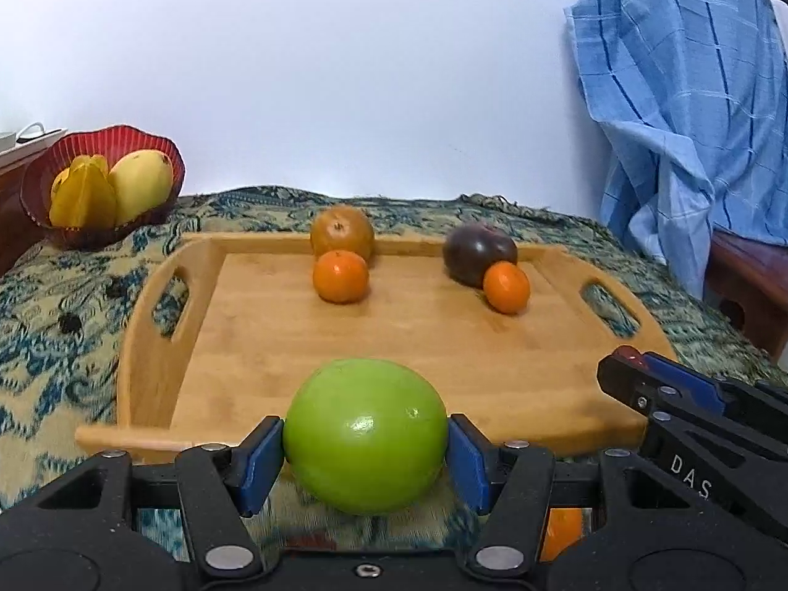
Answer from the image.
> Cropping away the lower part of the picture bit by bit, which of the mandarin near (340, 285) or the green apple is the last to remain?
the mandarin
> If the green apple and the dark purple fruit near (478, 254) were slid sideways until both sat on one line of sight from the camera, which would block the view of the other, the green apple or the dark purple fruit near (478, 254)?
the green apple
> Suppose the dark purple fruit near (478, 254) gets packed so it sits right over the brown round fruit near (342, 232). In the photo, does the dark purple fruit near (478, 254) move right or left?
left
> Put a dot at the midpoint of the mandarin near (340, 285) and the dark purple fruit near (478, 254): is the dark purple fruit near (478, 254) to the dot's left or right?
right
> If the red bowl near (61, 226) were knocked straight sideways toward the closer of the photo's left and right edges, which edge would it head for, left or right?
left
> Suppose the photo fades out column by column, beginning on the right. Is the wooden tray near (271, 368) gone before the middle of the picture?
no
